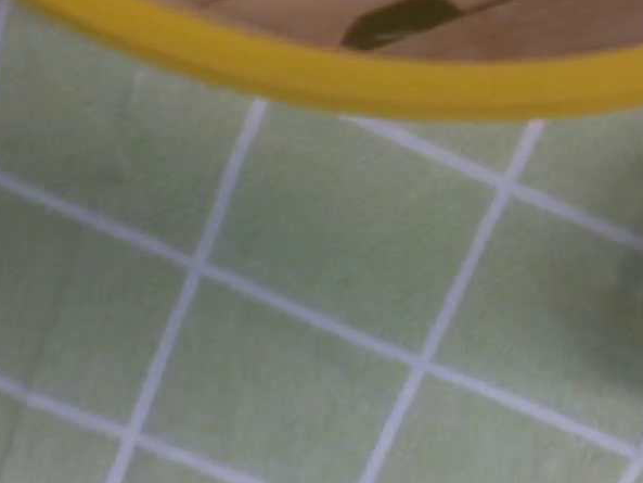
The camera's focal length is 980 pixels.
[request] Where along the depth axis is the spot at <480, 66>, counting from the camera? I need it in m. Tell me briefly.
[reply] 0.121 m, roughly.
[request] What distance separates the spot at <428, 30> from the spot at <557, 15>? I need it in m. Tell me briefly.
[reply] Roughly 0.020 m in a straight line.
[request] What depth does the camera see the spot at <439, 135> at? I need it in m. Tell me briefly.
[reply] Roughly 0.192 m.
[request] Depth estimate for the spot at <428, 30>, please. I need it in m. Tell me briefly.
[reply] Around 0.153 m.
